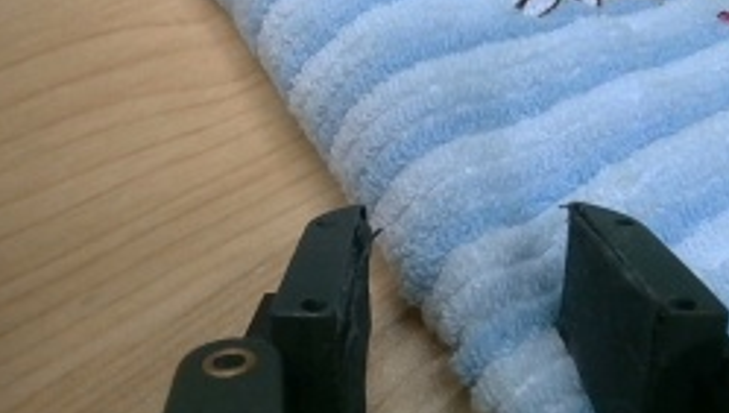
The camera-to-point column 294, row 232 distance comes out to 0.132 m.
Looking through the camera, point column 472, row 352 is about 0.107 m away.
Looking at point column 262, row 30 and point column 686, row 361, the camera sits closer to point column 686, row 361.
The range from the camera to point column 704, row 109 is 0.133 m.
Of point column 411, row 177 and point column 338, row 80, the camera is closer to point column 411, row 177.
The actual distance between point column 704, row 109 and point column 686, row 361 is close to 0.085 m.
